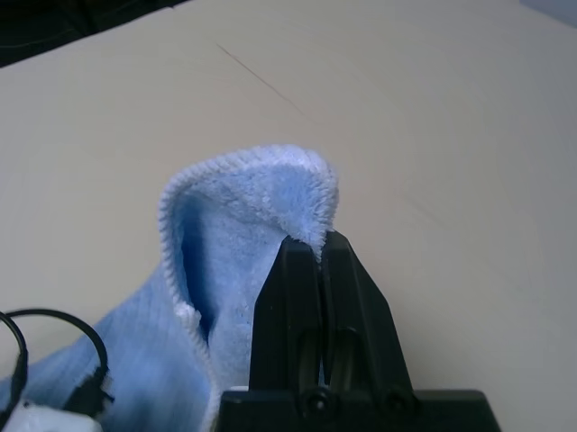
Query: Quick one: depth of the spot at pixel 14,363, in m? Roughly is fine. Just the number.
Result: 0.31
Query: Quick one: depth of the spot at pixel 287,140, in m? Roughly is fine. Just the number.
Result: 0.47
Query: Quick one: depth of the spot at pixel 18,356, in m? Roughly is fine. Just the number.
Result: 0.31
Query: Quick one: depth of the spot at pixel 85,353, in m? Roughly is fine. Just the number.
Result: 0.31
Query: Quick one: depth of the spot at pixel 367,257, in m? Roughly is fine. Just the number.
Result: 0.38
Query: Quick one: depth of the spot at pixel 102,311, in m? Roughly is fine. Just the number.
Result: 0.34
